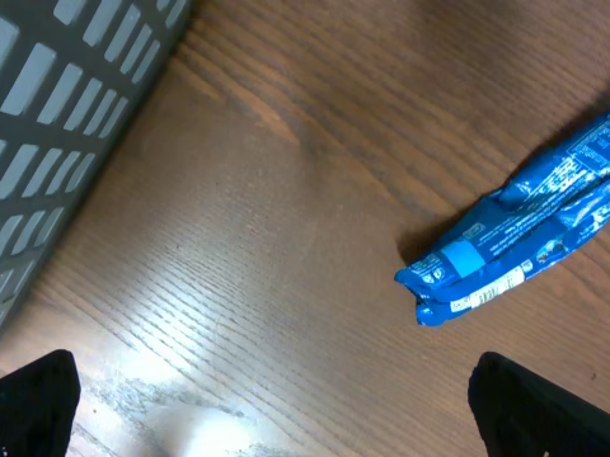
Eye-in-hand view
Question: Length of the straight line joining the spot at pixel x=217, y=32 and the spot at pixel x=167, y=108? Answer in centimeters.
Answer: roughly 6.1 centimeters

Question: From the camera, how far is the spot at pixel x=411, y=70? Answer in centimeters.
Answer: roughly 28.1 centimeters

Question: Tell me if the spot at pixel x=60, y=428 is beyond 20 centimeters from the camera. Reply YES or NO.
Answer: NO

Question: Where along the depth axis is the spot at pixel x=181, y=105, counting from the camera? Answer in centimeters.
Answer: roughly 27.4 centimeters

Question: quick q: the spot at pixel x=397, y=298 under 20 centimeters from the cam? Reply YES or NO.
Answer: NO

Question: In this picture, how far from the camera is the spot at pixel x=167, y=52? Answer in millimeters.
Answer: roughly 259 millimeters

